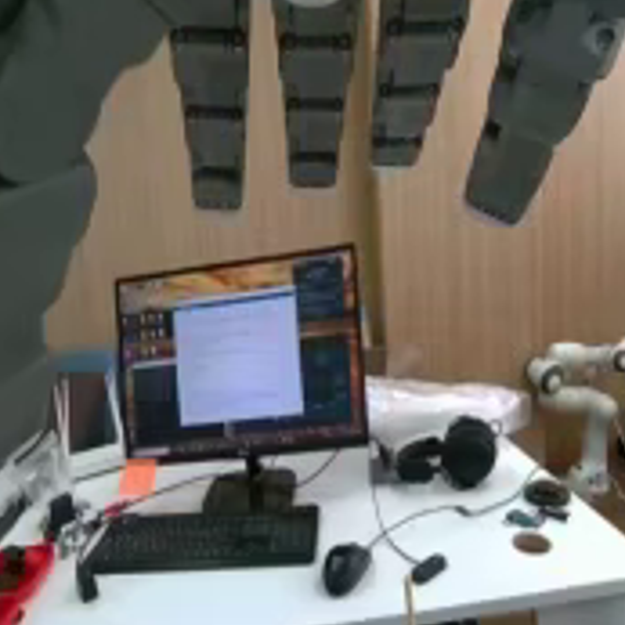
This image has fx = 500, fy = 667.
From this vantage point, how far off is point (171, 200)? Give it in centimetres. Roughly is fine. Looks like 264 cm.
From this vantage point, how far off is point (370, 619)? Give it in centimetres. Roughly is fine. Looks like 70 cm.
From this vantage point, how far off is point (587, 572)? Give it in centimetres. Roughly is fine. Looks like 75 cm.
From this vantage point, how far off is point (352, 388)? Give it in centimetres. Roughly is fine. Looks like 103 cm.
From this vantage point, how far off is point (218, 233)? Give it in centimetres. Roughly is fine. Looks like 267 cm.
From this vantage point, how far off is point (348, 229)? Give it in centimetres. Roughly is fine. Looks like 274 cm.
